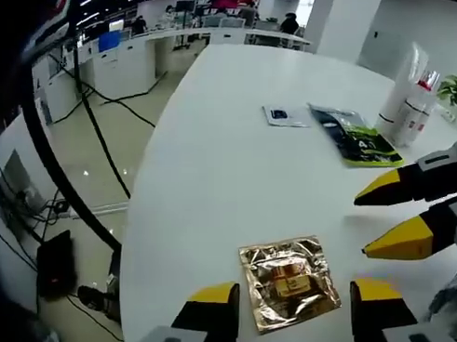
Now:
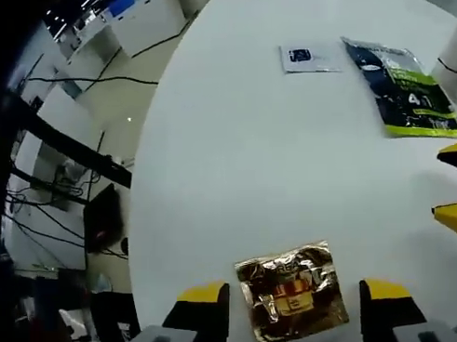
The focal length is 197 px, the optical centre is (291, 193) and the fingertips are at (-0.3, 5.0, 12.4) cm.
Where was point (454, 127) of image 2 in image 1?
[395, 160]
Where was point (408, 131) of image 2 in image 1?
[362, 164]
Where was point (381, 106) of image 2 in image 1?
[340, 150]
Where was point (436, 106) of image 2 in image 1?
[380, 147]
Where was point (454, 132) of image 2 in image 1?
[395, 163]
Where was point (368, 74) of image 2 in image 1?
[328, 129]
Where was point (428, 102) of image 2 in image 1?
[373, 145]
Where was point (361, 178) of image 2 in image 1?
[332, 194]
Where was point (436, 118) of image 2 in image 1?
[381, 155]
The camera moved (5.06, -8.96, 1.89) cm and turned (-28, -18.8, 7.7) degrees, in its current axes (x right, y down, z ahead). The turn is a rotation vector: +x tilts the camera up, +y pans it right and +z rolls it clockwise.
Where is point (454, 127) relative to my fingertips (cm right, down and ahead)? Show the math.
Match in image 1: (395, 160)
Lens distortion: too large to triangulate
Estimated depth ~ 17.7 cm
Right of the camera ~ 21.0 cm
Down from the camera ~ -8.5 cm
Offset = (right, down, depth) - fingertips = (21.0, -8.5, 17.7) - (-0.3, 5.0, 12.4) = (21.3, -13.5, 5.3) cm
Between the fingers? no
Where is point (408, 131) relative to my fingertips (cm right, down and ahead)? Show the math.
Match in image 1: (362, 164)
Lens distortion: too large to triangulate
Estimated depth ~ 17.4 cm
Right of the camera ~ 12.3 cm
Down from the camera ~ -6.6 cm
Offset = (right, down, depth) - fingertips = (12.3, -6.6, 17.4) - (-0.3, 5.0, 12.4) = (12.6, -11.6, 5.0) cm
Between the fingers? no
